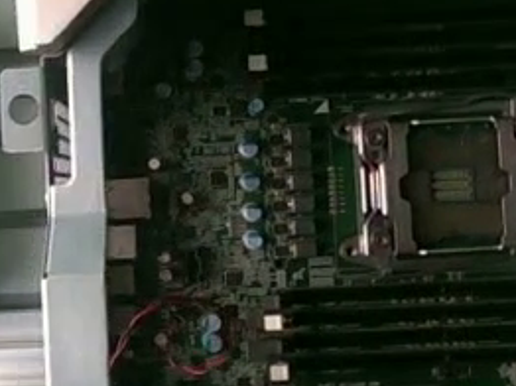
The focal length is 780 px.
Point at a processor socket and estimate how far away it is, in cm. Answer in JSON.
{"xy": [450, 180], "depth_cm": 35.3}
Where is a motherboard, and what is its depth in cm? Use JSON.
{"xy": [402, 209], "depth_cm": 34.7}
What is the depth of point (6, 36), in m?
0.384
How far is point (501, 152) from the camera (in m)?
0.350
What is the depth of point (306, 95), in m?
0.358
